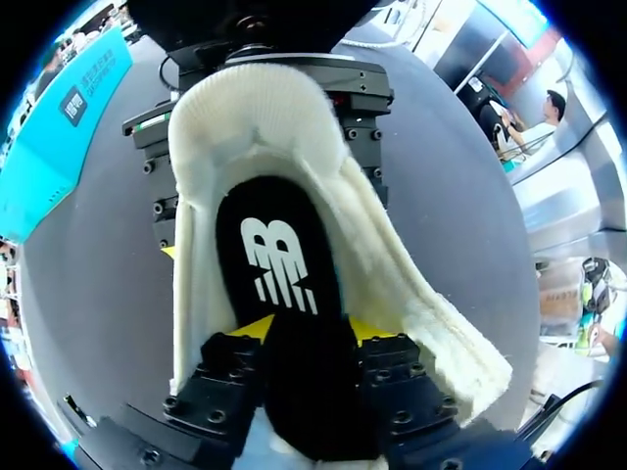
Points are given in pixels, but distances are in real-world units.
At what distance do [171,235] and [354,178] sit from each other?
3.26 inches

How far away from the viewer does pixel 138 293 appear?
12.1 cm

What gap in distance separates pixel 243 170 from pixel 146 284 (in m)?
0.136

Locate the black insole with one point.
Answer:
(279, 265)

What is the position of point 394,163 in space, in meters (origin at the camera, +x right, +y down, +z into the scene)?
(0.081, -0.075, 0.182)

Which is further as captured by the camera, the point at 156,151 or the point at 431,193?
the point at 431,193

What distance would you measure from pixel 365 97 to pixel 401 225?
0.117 m

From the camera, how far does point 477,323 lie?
157 mm

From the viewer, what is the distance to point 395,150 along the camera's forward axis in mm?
187

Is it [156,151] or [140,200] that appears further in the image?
[140,200]

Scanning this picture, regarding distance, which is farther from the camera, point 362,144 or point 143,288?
point 143,288

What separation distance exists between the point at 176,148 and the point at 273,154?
3.1 cm

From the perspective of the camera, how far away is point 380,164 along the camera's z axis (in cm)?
9.8

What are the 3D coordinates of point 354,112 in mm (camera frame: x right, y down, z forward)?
(20, -59, 81)

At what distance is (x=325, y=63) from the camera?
6.3 cm

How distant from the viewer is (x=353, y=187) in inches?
2.62

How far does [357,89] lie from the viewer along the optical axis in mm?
71

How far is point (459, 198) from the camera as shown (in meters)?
0.188
